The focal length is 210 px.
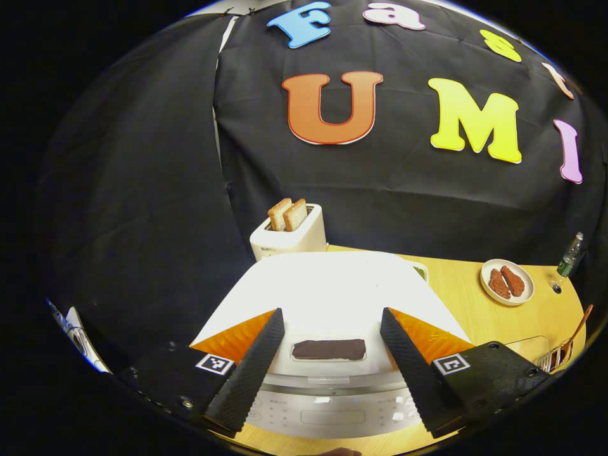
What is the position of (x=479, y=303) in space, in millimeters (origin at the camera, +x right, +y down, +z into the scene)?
(401, 207, 309)

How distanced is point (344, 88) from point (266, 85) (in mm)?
294

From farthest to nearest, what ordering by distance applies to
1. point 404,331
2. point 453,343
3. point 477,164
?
point 477,164 → point 404,331 → point 453,343

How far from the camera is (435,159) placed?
489 mm

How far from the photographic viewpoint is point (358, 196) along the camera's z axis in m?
0.639

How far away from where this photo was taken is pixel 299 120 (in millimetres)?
597

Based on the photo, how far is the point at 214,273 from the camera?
0.774m

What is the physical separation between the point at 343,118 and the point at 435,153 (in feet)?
1.034

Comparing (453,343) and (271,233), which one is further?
(271,233)

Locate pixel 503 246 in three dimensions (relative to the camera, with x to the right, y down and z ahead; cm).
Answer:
(73.4, 7.9, 47.2)

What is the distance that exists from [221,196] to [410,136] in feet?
2.309

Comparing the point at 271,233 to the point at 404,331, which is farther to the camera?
the point at 271,233

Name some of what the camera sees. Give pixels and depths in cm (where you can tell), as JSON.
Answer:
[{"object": "wooden table", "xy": [474, 304], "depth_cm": 31.3}, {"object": "dark lid button", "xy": [329, 349]}, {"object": "white toaster", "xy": [289, 237], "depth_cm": 40.8}, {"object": "water bottle", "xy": [570, 254]}]

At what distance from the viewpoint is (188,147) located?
586mm

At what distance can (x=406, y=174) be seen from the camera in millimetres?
547

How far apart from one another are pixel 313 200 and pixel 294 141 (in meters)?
0.246

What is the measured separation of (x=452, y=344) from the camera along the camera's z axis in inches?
2.65

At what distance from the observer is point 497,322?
9.41 inches
